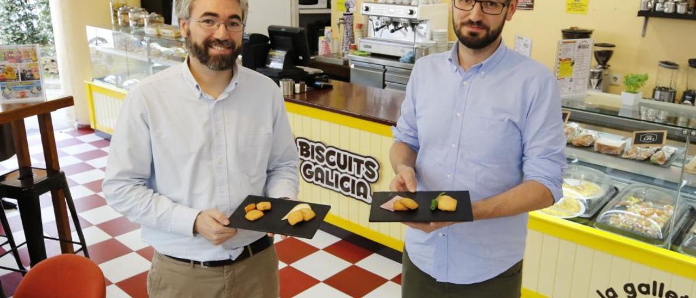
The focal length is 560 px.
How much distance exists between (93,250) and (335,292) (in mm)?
1795

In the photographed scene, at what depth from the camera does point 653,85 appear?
17.3 feet

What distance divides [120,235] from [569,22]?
15.2ft

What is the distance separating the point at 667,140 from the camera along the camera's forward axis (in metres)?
2.58

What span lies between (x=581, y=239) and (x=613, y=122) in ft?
1.98

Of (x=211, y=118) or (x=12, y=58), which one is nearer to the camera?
(x=211, y=118)

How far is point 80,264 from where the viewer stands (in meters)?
1.88

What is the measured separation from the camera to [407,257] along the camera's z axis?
206cm

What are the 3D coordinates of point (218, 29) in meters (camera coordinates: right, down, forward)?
(-0.39, -0.36, 1.70)

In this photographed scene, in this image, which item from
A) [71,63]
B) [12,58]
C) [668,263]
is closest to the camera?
[668,263]

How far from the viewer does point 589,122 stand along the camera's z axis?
2.86 m

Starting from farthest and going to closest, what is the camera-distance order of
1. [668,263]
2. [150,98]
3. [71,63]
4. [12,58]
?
[71,63]
[12,58]
[668,263]
[150,98]

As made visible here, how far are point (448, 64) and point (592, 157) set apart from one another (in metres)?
1.45

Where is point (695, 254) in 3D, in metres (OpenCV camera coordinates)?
(1.58, 0.48, 2.55)

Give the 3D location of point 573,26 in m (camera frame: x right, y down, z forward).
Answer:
(2.26, -1.23, 5.64)

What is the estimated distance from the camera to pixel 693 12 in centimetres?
474

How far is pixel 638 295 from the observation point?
2.71 metres

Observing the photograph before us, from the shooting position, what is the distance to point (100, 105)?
21.2 ft

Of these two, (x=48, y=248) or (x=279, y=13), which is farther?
(x=279, y=13)

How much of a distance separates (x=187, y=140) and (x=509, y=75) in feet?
3.42

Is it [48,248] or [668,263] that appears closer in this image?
[668,263]

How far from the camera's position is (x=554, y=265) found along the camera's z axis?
297 centimetres

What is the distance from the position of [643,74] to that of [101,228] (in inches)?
194
